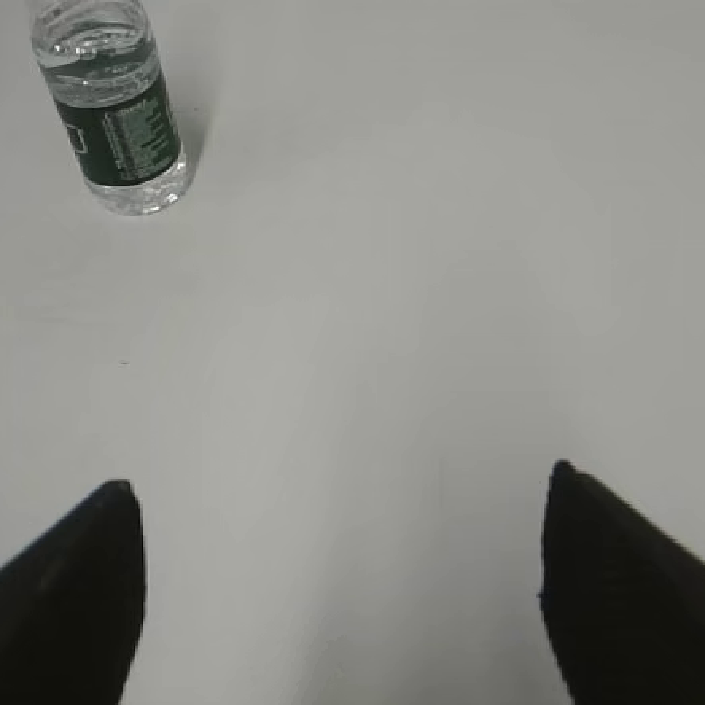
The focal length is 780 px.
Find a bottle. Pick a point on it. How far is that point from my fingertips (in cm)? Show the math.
Where the fingertips would meet: at (343, 517), depth ≈ 12.1 cm
Bottle: at (113, 110), depth ≈ 40.7 cm
Forward = object depth − fingertip depth = 40.7 − 12.1 = 28.6 cm
Right of the fingertips ≈ -12.2 cm
Down from the fingertips ≈ -15.1 cm
Total distance = √(forward² + right² + down²) = √(28.6² + (-12.2)² + (-15.1)²) = 34.6 cm
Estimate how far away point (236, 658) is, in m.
0.320
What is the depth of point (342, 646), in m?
0.322
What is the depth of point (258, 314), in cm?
42.4
